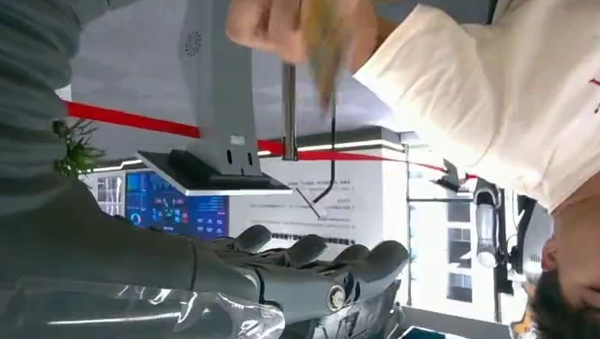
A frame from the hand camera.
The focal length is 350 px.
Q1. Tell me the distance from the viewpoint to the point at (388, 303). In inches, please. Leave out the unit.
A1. 133.0

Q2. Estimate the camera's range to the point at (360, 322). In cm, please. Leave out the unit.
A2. 299.9

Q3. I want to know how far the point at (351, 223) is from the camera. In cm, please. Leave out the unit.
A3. 547.2

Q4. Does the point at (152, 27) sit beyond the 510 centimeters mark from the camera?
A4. Nope.

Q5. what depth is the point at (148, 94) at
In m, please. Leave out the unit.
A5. 3.721

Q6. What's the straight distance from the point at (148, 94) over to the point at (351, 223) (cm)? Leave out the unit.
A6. 341.5

